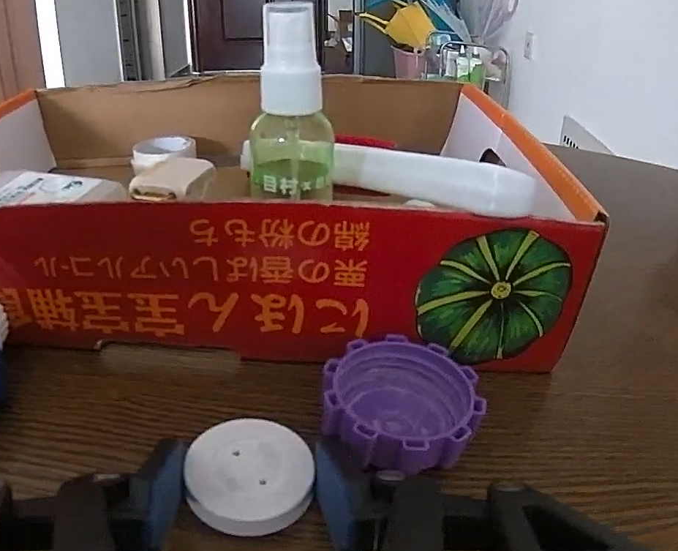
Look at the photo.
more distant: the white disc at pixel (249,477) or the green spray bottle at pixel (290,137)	green spray bottle
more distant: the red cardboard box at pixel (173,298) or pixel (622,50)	pixel (622,50)
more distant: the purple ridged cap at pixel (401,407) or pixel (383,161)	pixel (383,161)
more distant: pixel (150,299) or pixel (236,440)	pixel (150,299)
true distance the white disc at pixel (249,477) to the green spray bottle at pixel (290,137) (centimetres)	12.0
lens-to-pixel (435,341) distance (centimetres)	20.7
